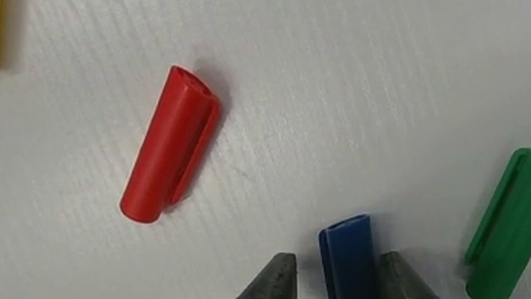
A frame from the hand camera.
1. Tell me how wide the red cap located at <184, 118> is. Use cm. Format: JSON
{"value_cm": 1.4}
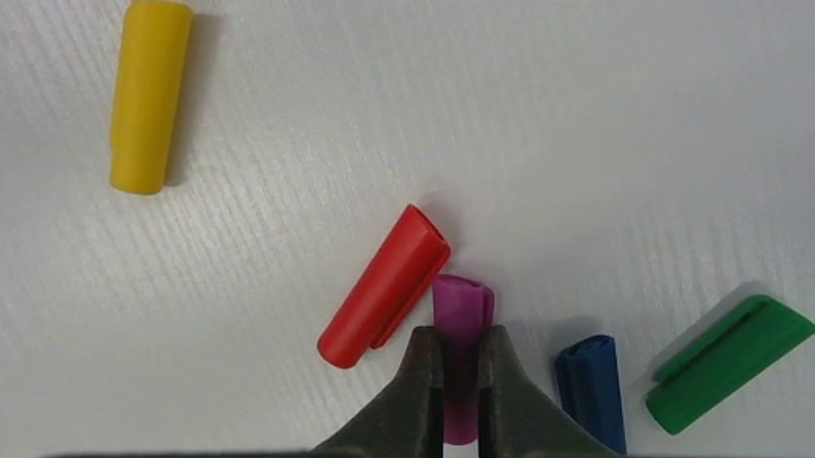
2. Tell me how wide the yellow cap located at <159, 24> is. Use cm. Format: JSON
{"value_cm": 1.2}
